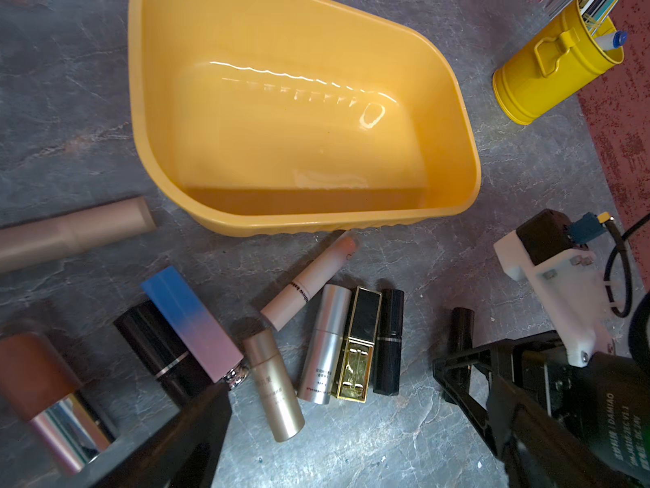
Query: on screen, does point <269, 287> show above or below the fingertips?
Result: above
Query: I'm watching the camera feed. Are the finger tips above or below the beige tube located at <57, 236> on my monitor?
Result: below
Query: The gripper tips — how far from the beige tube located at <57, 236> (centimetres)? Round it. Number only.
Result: 18
